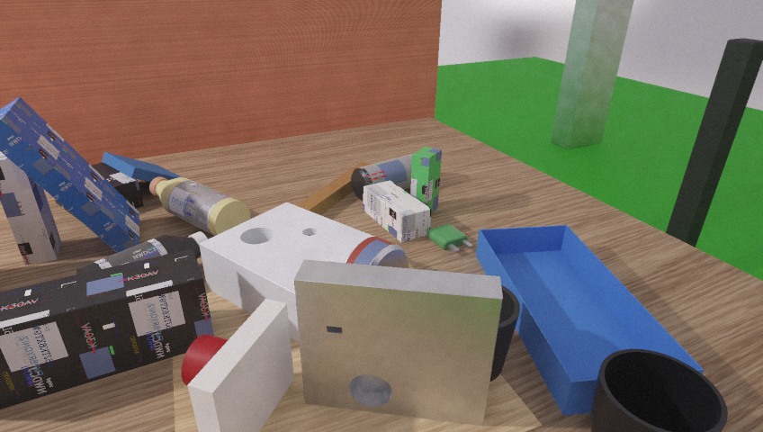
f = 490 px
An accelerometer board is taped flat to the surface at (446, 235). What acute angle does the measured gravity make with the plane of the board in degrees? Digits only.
89
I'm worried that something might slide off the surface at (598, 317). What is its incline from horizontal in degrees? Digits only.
0
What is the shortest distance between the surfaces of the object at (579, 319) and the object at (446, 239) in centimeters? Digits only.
1.1
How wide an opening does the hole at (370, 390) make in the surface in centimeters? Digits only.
3.6
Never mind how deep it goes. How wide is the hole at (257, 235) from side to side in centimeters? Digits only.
3.8
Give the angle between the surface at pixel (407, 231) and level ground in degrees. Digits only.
90
